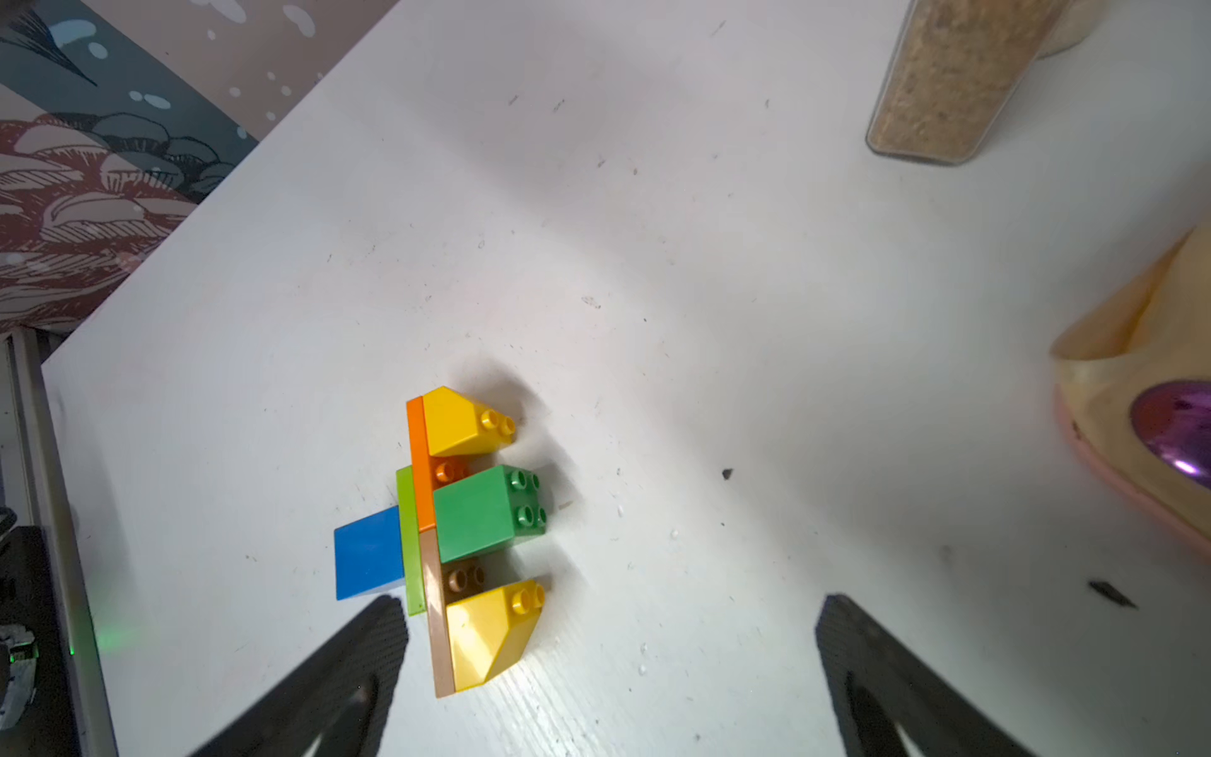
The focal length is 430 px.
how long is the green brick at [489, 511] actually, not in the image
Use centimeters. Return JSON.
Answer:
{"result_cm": 4.7}
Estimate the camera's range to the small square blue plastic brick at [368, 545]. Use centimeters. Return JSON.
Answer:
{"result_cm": 20.7}
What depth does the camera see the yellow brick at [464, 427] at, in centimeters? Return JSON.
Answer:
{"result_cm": 20.7}
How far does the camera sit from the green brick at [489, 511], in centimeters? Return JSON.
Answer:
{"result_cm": 19.2}
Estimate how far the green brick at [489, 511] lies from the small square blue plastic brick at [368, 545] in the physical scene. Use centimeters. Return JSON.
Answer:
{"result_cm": 6.9}
